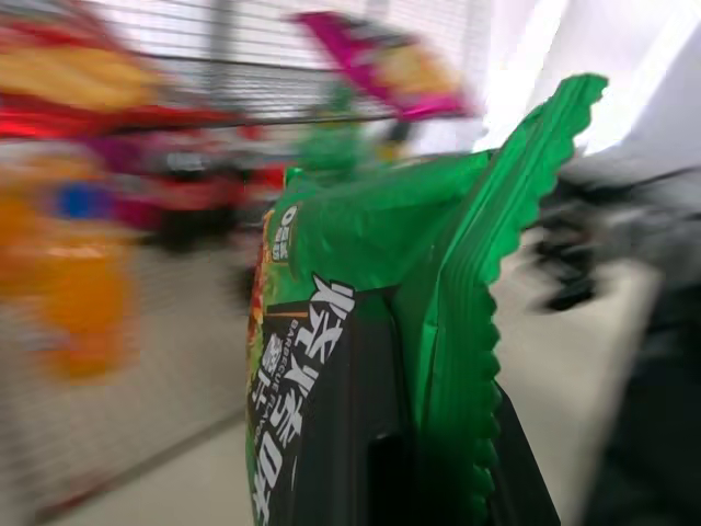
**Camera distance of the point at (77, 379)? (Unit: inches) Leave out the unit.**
12.9

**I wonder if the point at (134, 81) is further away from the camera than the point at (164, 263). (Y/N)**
N

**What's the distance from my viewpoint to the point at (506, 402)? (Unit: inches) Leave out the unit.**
2.8

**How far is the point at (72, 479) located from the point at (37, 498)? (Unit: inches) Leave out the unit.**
0.8

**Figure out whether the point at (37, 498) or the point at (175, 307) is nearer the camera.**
point at (37, 498)

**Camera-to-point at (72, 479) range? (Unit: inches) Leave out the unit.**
10.7

